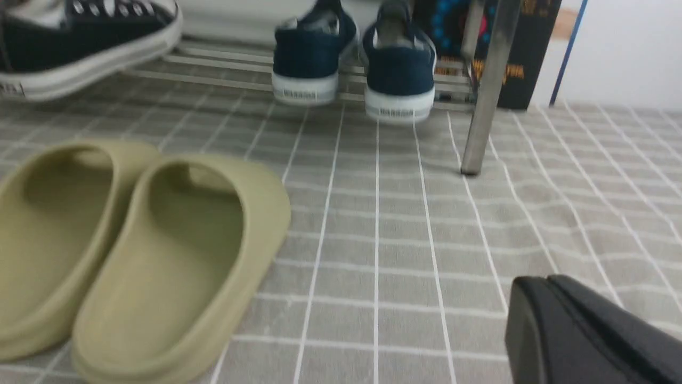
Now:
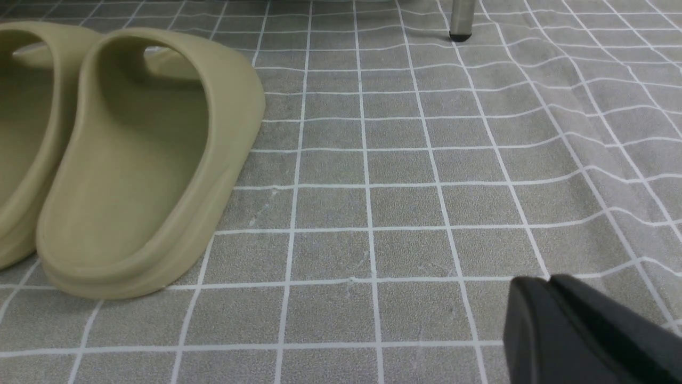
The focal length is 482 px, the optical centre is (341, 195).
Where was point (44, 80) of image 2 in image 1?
[97, 181]
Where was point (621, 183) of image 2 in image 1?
hidden
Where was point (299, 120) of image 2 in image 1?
[319, 236]
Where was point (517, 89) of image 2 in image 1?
[519, 228]
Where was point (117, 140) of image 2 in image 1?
[157, 242]
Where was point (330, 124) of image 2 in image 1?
[347, 242]
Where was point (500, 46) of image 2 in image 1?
[506, 185]
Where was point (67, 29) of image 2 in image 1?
[130, 141]
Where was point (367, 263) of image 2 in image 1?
[370, 381]
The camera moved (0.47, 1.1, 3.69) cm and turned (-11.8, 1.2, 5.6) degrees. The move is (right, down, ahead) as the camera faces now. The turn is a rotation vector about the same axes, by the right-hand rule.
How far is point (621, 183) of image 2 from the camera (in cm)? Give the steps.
Match in image 1: hidden, so can't triangulate
Estimated depth ≈ 32.7 cm
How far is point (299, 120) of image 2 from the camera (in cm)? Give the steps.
Match in image 1: (319, 236)
Lens distortion: small
Without the rotation = (319, 236) rotated by (11.8, -1.2, -5.6) degrees = (308, 139)
Disparity in y = 139 - 120 = 19 px
Pixels from centre = 139 - 195 = -56 px
Depth = (focal length * move down - pixels from centre * move ahead) / disparity = (482 * 1.1 - (-56) * 3.69) / 19 = (530.2 - (-206.64)) / 19 = 736.84 / 19 = 38.8 cm
